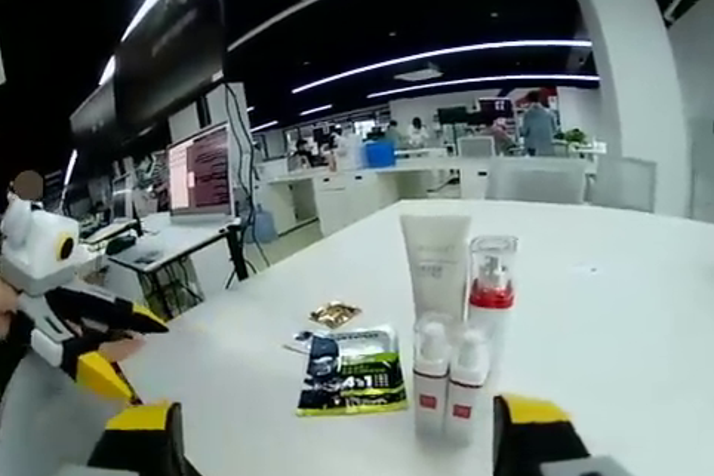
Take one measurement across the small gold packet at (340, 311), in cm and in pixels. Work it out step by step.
Real size ≈ 6.4 cm
Edge pixels: (318, 322), (353, 305)
Apparent size = sqrt((353 - 318)^2 + (322 - 305)^2) = 39 px
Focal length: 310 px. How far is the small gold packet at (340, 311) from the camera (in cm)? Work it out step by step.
Depth = focal length * real size / apparent size = 310 * 6.4 / 39 = 50.9 cm
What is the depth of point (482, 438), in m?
0.227
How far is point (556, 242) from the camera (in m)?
0.594
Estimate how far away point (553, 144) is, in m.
2.930
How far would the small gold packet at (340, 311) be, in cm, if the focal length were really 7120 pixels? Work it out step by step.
Depth = focal length * real size / apparent size = 7120 * 6.4 / 39 = 1168.4 cm
